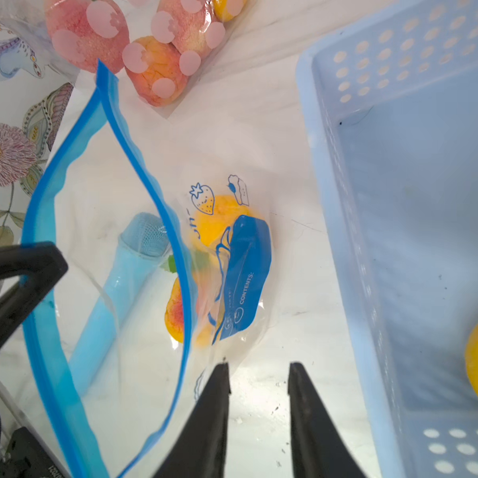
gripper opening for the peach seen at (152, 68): 2.2 inches
